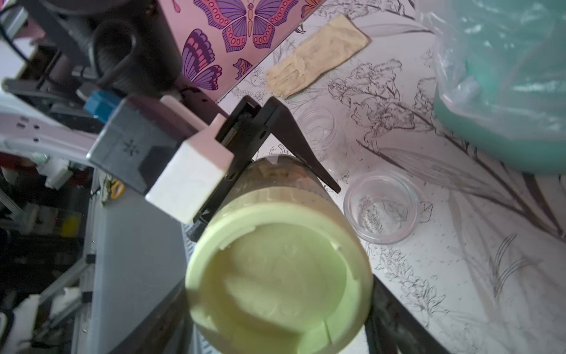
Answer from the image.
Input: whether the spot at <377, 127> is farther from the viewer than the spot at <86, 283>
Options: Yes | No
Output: No
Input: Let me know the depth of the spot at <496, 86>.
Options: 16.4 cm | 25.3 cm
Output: 16.4 cm
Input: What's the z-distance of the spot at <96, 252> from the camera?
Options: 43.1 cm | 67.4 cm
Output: 67.4 cm
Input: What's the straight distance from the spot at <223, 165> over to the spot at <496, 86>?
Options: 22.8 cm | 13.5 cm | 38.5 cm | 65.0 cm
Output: 22.8 cm
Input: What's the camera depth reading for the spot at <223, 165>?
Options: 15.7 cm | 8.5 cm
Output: 8.5 cm
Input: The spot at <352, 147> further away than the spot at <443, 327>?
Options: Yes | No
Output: Yes
